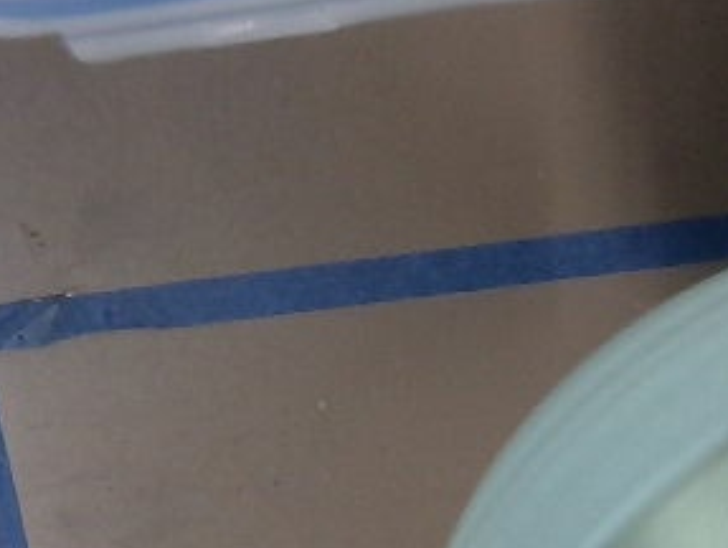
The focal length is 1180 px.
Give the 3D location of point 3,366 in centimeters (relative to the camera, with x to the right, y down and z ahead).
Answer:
(-7.5, 1.9, 24.2)

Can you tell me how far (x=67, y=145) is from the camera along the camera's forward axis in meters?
0.227

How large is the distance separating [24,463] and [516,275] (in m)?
0.112

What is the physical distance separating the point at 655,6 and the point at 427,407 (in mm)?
93

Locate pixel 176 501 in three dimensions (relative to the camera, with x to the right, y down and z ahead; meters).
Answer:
(-0.041, 0.050, 0.256)

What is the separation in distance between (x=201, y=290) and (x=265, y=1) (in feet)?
0.336

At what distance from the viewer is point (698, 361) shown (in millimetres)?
129

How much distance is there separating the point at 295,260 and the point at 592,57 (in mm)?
70

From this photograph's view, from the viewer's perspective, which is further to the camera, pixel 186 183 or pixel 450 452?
pixel 450 452

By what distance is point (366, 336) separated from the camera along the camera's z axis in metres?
0.245

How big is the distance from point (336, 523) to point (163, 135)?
9.5 cm

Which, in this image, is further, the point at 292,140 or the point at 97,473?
the point at 97,473

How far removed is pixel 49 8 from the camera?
14.4 cm

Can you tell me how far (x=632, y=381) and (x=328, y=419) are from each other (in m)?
0.121

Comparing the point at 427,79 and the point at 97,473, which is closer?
the point at 427,79

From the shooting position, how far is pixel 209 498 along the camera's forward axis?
0.842ft

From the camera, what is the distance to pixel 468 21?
22.4 centimetres

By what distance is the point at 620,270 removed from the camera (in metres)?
0.243

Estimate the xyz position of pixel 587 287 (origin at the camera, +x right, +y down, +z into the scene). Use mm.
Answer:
(46, 3, 244)

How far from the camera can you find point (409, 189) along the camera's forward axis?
0.769 feet

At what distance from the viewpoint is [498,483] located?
15.4cm
